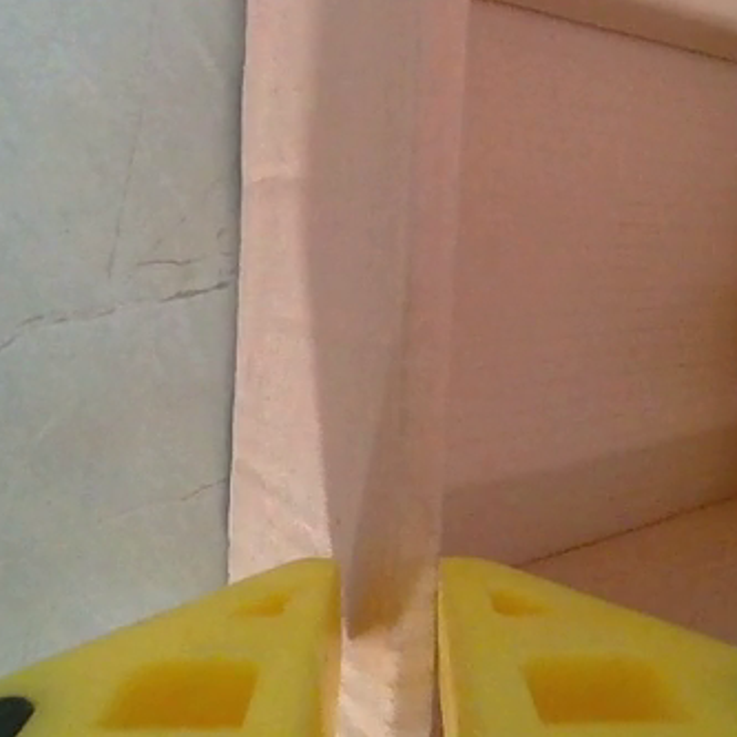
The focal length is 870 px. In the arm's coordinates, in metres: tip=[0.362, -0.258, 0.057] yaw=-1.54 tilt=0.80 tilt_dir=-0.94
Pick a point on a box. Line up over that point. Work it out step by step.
Box: pixel (583, 140)
Going straight down, the gripper lands at: (388, 603)
Error right in the image ≈ 0.070 m
Error up in the image ≈ 0.057 m
Image right, in the arm's axes = (cos(yaw), sin(yaw)) = (cos(-1.54), sin(-1.54)) = (0.031, -1.000)
Image up, in the arm's axes = (-sin(yaw), cos(yaw)) = (1.000, 0.031)
Move = error right × image right + error up × image up = 0.070 × (0.031, -1.000) + 0.057 × (1.000, 0.031) = (0.059, -0.068) m
Goal = tip + move = (0.362, -0.258) + (0.059, -0.068) = (0.421, -0.326) m
Distance to move = √(0.059² + (-0.068)²) = 0.090 m
Lined up already (within 0.02 m)? 0.090 ≥ 0.02, so no
